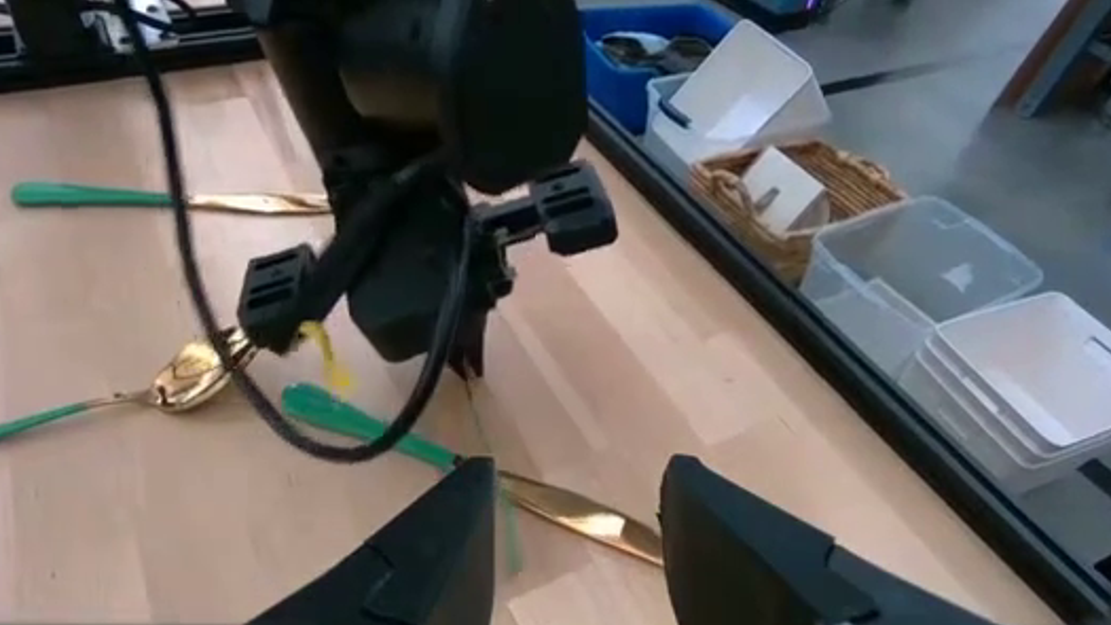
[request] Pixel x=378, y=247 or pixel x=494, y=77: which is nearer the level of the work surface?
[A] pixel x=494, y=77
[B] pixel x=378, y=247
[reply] [B] pixel x=378, y=247
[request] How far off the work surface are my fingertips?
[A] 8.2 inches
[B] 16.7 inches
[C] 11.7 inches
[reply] [A] 8.2 inches
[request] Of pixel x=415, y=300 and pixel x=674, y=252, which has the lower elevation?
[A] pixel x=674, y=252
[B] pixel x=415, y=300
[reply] [A] pixel x=674, y=252
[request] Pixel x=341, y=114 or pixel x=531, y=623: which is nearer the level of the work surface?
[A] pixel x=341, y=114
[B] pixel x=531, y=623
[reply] [B] pixel x=531, y=623
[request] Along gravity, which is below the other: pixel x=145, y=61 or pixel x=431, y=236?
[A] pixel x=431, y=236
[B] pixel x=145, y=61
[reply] [B] pixel x=145, y=61
